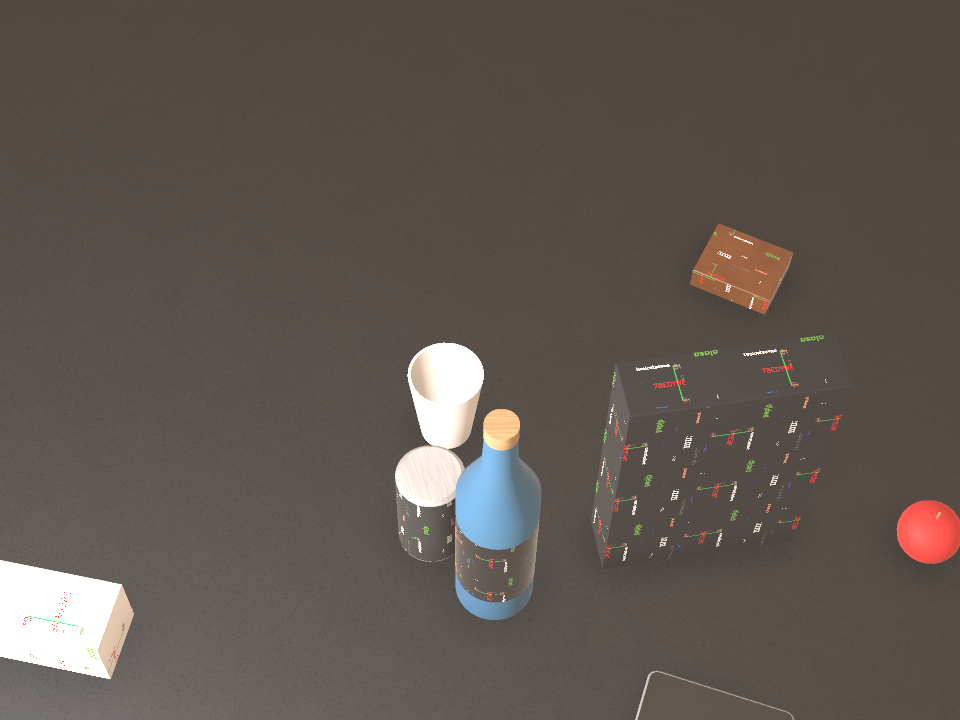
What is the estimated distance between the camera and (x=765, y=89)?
1881 millimetres

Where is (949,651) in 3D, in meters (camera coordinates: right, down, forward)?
(0.450, 0.280, 1.474)

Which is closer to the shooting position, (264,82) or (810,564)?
(810,564)

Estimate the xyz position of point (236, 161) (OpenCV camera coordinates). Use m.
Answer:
(-0.286, -0.233, 1.805)

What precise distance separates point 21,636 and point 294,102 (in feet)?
2.465

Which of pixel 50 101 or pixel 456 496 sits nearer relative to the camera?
pixel 456 496

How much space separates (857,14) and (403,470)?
932 mm

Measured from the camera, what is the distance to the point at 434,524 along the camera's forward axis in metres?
1.450

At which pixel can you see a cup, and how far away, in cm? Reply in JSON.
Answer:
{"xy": [445, 384], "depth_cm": 158.9}

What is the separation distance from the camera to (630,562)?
151.5 cm

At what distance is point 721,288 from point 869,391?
0.194m

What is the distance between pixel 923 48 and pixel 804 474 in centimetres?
75.0

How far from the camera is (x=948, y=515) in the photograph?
1493 millimetres

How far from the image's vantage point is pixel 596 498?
1.496 m

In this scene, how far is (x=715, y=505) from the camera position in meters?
1.443

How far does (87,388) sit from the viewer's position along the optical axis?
1.627m

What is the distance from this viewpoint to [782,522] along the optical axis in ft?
4.918

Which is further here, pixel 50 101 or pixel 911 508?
pixel 50 101

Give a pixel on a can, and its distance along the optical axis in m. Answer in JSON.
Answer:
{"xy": [427, 501], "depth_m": 1.420}
